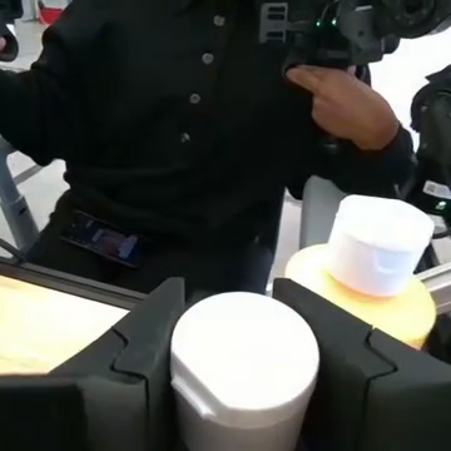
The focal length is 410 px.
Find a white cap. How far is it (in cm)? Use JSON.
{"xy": [381, 236], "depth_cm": 11.9}
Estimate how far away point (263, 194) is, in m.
0.664
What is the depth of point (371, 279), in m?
0.123
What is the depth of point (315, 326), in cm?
7.7
